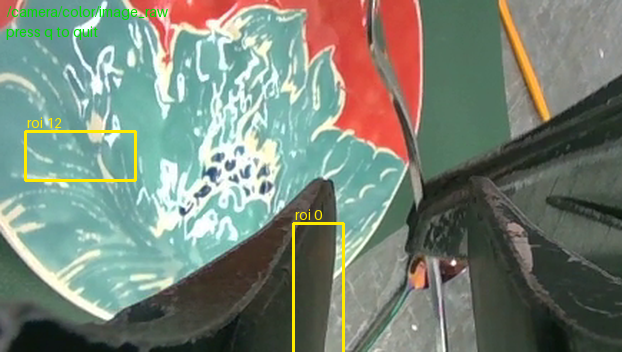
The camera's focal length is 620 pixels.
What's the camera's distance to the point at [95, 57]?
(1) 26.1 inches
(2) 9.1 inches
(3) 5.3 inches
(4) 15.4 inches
2
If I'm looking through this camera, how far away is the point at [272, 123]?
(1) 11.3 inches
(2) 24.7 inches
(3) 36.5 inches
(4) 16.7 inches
1
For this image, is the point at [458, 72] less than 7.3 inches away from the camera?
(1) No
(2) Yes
1
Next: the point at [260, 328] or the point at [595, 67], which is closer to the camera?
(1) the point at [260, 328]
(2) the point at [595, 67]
1
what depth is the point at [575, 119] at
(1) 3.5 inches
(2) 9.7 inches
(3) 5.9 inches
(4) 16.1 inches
3
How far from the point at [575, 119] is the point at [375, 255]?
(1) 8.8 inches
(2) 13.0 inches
1
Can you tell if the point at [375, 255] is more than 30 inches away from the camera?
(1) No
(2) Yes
1
